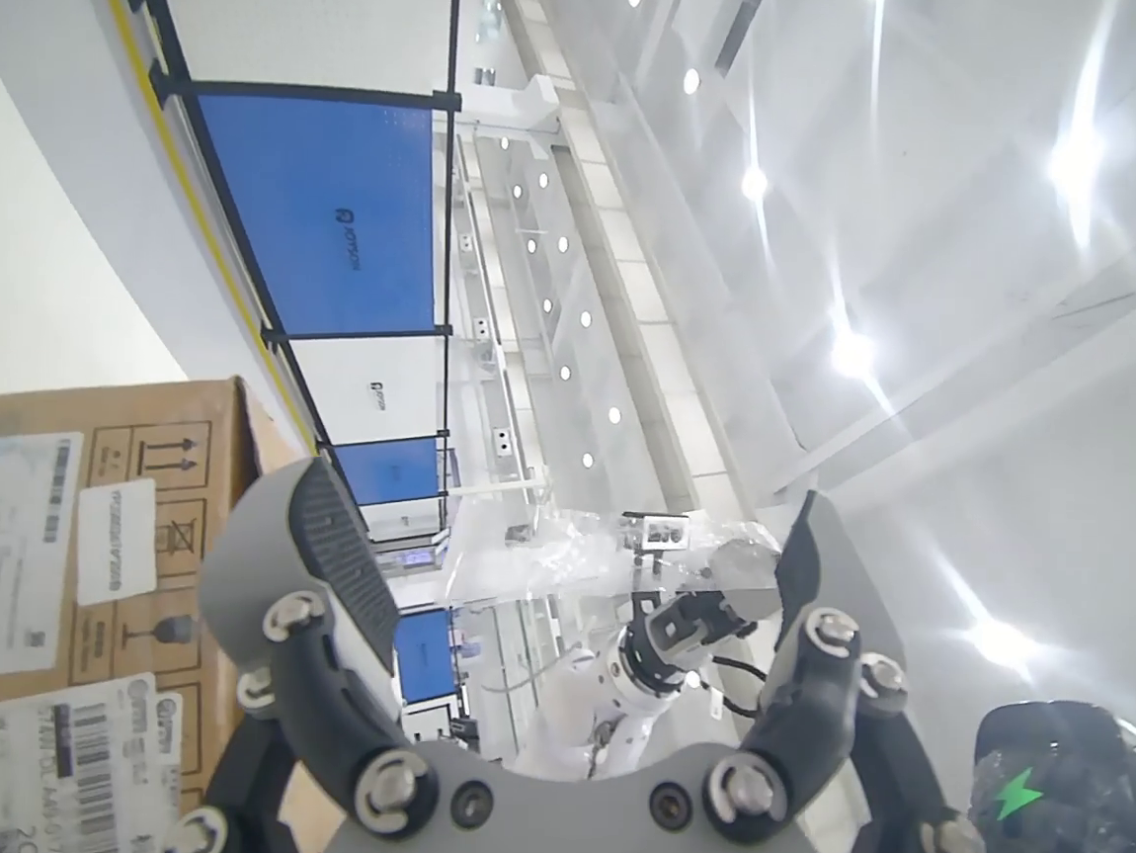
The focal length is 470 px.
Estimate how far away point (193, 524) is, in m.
0.20
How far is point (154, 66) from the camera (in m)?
1.58
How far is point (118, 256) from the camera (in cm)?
143.3
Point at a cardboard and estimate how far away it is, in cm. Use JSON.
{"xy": [215, 427], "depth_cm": 21.4}
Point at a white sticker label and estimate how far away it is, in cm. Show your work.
Pixel: (119, 514)
Opposite edges: (77, 542), (154, 541)
Apparent size = √((154 − 77)² + (542 − 541)²) = 77 px
Actual size ≈ 3.2 cm
Depth = focal length × actual size ÷ apparent size = 470 × 3.2 ÷ 77 = 19.5 cm
